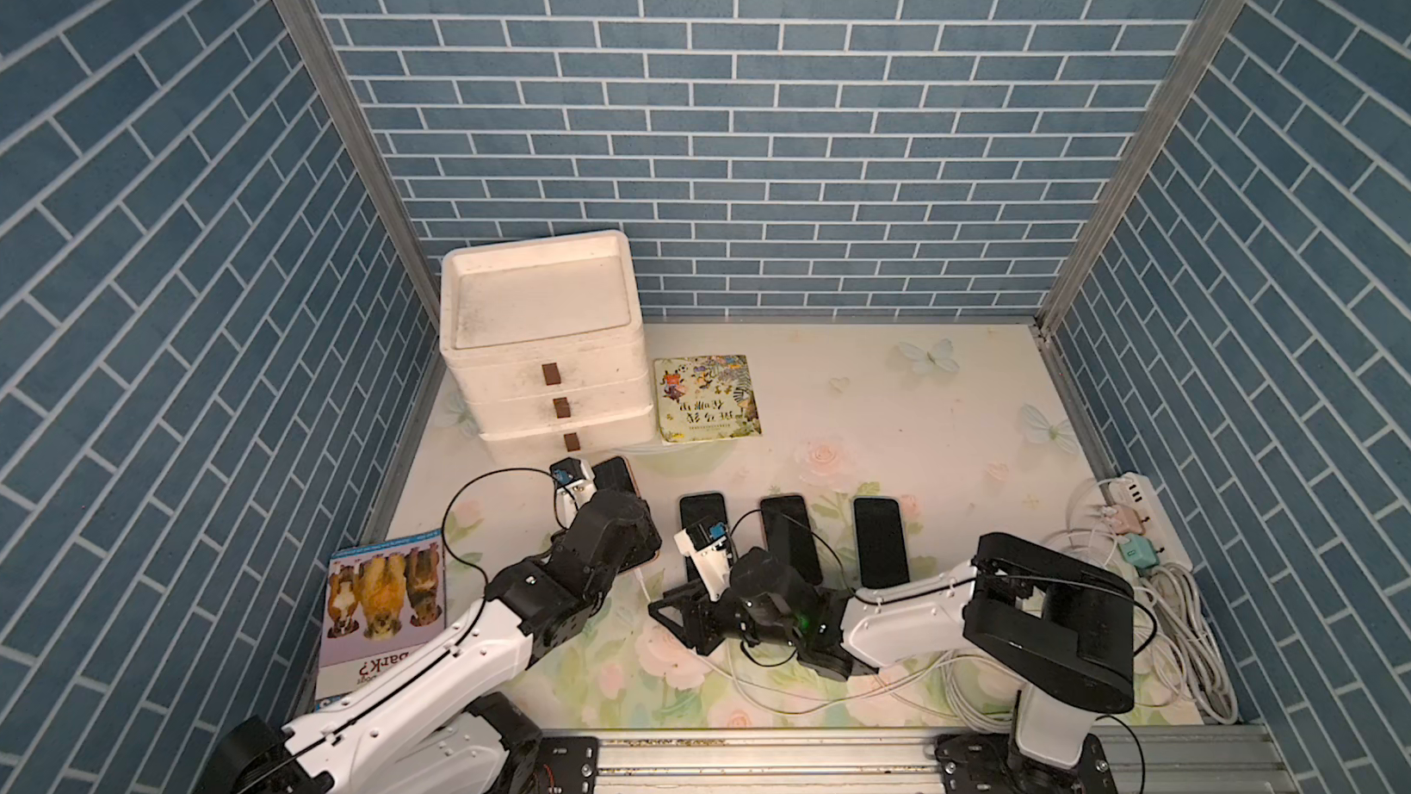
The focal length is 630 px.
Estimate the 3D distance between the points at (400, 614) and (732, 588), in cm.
50.4
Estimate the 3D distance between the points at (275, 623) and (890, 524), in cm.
83.0
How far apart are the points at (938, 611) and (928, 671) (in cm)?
34.3
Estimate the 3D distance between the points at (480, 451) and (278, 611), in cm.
32.5
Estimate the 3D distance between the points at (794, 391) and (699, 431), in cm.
19.1
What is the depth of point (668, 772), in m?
0.764
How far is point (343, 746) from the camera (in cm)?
43.5
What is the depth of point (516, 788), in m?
0.667
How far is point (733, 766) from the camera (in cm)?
76.9
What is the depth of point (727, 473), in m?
1.018
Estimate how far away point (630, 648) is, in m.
0.846
